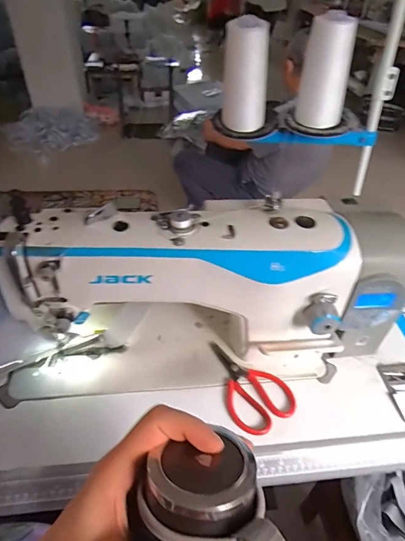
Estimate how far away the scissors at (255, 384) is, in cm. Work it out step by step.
Edges: (211, 348), (293, 394)
Actual size parallel to the image plane ≈ 13.9 cm
Apparent size = √((293 - 211)² + (394 - 348)²) = 94 px
Focal length ≈ 370 px
Distance = focal length × actual size / apparent size = 370 × 13.9 / 94 = 54.7 cm
